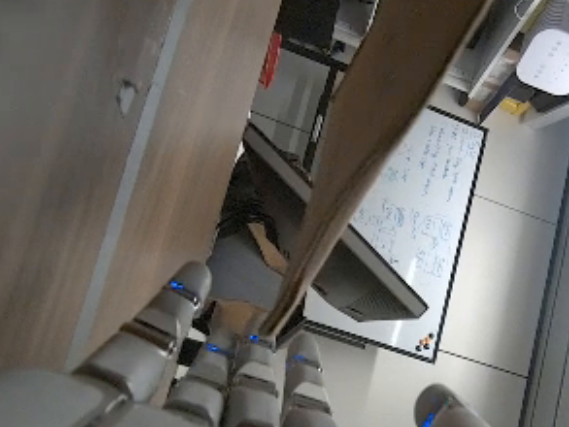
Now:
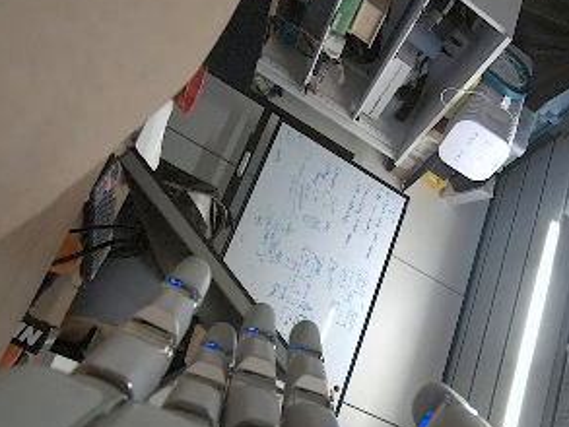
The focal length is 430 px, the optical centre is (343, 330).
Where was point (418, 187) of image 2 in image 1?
[496, 116]
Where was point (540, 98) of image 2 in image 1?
out of view
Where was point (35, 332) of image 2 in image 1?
hidden
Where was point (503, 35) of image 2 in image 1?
out of view
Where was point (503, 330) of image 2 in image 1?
out of view
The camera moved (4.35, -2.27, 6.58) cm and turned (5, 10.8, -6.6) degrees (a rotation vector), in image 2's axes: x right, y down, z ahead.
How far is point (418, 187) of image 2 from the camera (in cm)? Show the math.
Match in image 1: (496, 116)
Lens distortion: small, but non-square pixels can throw off triangulation
Depth by eye ≈ 275.5 cm
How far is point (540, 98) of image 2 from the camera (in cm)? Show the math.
Match in image 1: out of view, so can't triangulate
Depth by eye ≈ 236.2 cm
